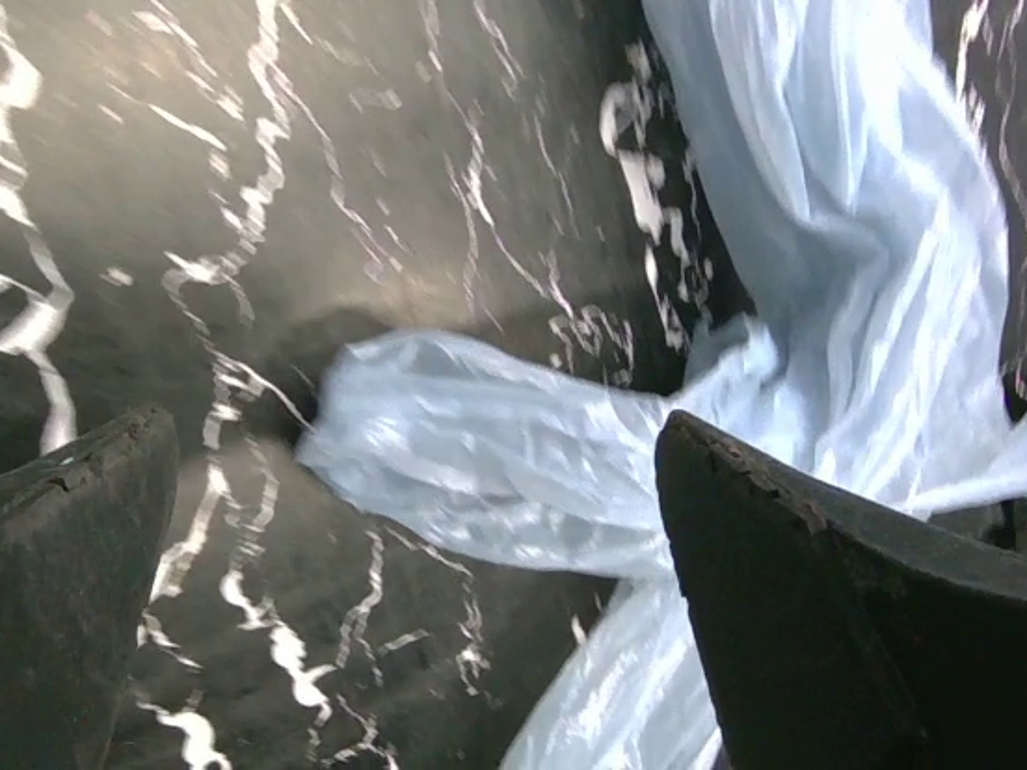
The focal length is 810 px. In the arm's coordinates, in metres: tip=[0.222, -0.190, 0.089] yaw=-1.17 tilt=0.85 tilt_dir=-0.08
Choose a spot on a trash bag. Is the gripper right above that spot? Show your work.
Trash bag: pixel (466, 443)
Spot straight below the gripper: (277, 357)
Offset right in the image ≈ 0.042 m
Offset up in the image ≈ -0.021 m
Image right, in the arm's axes = (cos(yaw), sin(yaw)) = (cos(-1.17), sin(-1.17)) = (0.390, -0.921)
Image up, in the arm's axes = (-sin(yaw), cos(yaw)) = (0.921, 0.390)
Move = offset right × image right + offset up × image up = 0.042 × (0.390, -0.921) + (-0.021) × (0.921, 0.390) = (-0.003, -0.047) m
Goal = tip + move = (0.222, -0.190) + (-0.003, -0.047) = (0.219, -0.237) m
Distance to move = √((-0.003)² + (-0.047)²) = 0.047 m
Lined up (within 0.02 m)? 0.047 ≥ 0.02, so no
